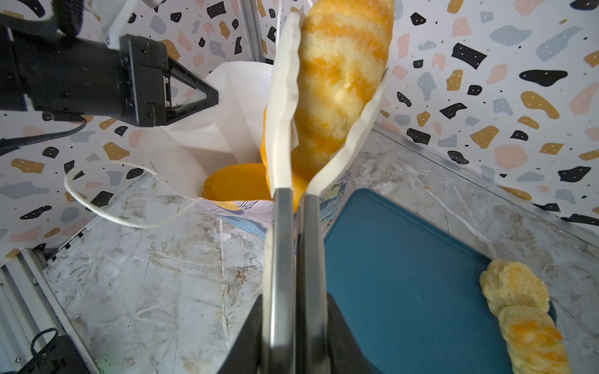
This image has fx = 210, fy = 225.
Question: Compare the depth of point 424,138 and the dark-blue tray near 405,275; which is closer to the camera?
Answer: The dark-blue tray near 405,275

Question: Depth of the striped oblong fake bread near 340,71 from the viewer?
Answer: Roughly 110mm

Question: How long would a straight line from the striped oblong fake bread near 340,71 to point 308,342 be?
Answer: Roughly 112mm

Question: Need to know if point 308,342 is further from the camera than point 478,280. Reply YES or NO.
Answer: NO

